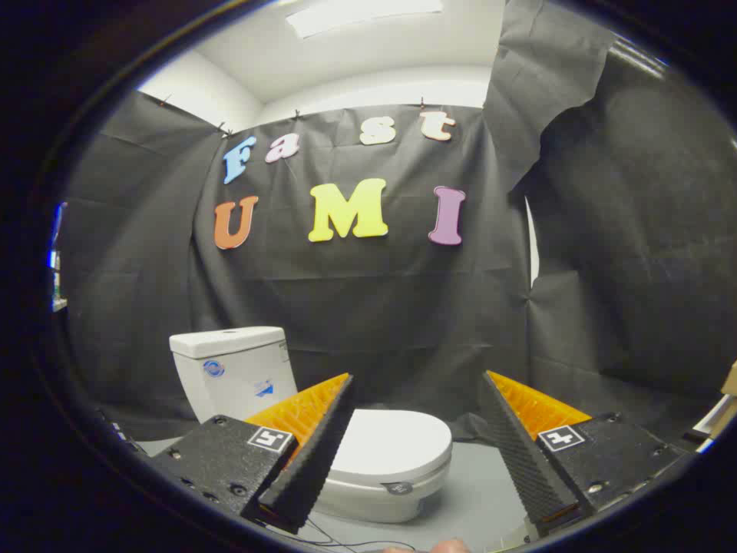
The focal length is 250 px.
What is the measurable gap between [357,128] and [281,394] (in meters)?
1.515

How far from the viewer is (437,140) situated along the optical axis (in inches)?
43.95

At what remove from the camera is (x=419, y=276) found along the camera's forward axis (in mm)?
1162

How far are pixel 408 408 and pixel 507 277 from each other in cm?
93.9

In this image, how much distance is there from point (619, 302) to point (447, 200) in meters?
0.911

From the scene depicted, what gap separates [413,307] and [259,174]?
1292 millimetres

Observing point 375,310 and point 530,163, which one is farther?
point 375,310

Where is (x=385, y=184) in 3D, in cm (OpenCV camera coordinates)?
(6.8, -52.2, 115.4)

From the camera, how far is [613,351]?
37.2 cm

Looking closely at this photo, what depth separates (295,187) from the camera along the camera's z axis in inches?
49.25

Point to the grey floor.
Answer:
(479, 499)

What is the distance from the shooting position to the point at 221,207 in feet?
4.368

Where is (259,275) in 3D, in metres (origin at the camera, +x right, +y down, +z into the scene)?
(-0.607, -0.009, 1.275)

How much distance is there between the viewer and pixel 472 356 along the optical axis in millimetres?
1067

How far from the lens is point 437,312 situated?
3.759 feet

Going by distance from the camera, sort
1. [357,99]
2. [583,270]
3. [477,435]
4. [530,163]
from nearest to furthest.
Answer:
1. [583,270]
2. [530,163]
3. [477,435]
4. [357,99]

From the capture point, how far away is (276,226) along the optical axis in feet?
4.159

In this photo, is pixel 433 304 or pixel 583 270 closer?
pixel 583 270
